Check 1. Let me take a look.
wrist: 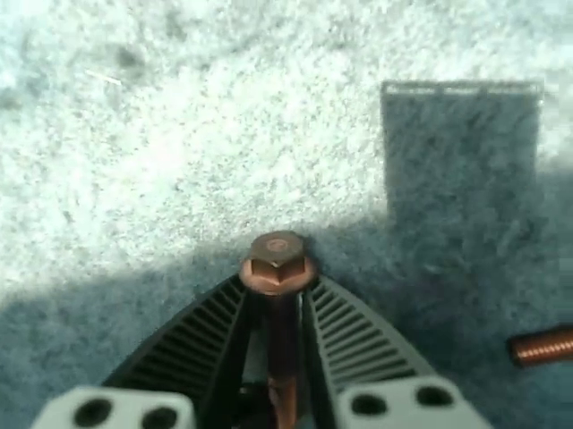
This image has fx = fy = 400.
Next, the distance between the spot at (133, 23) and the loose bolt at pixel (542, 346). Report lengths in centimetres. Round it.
14
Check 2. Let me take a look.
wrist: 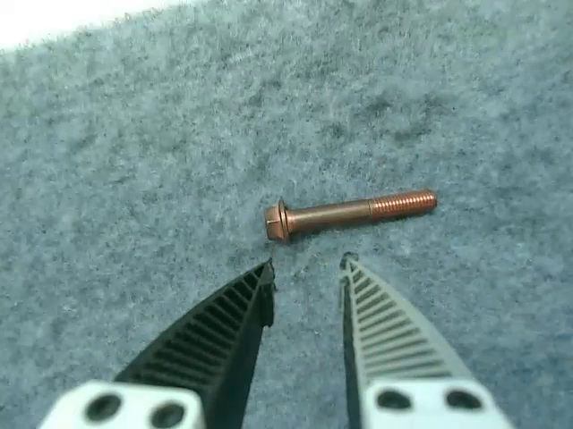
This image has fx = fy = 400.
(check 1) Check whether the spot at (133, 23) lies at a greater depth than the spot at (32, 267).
No
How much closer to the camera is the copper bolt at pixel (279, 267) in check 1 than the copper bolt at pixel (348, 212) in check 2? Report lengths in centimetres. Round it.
7
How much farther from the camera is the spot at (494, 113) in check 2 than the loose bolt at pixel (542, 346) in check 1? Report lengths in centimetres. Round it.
5
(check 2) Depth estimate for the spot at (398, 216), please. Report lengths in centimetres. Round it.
18
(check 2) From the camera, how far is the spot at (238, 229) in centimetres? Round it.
19
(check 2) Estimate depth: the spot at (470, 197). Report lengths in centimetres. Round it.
18
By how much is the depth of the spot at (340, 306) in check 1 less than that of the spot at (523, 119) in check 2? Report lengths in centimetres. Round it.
7
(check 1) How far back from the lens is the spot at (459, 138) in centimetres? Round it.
10
